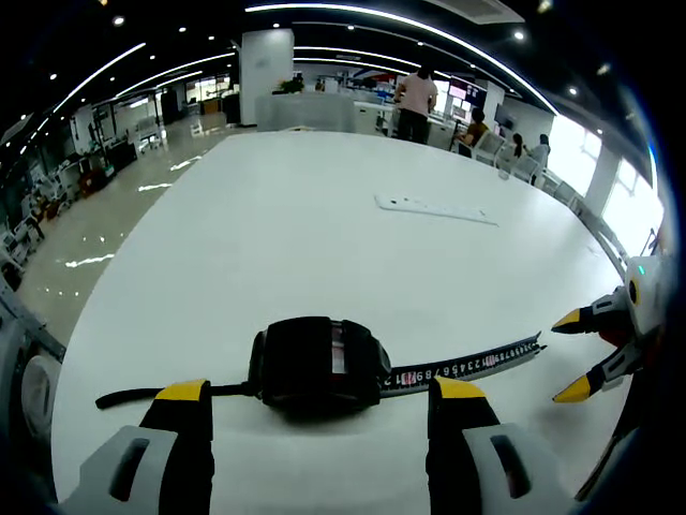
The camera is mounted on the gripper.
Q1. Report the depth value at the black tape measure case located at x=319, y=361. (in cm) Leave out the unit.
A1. 10.6

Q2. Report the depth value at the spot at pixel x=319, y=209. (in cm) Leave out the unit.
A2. 35.0

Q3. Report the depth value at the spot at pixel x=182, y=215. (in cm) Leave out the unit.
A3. 32.5

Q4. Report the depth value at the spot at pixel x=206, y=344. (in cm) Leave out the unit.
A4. 18.4

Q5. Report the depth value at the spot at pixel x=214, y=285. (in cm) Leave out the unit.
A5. 23.2

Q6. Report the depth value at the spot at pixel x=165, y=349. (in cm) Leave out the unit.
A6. 17.3

